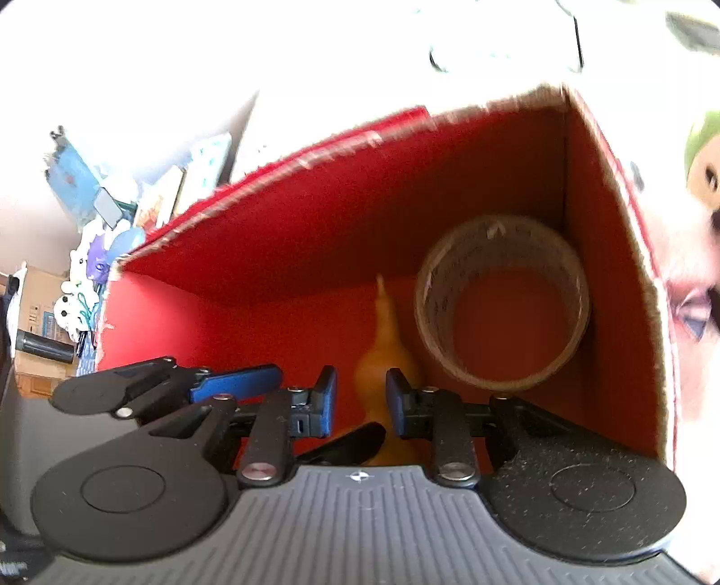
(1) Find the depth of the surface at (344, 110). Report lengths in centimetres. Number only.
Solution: 33.5
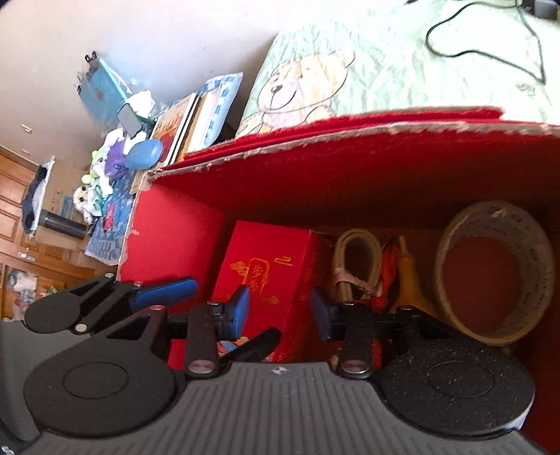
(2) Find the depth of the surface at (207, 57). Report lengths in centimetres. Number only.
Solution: 51.7
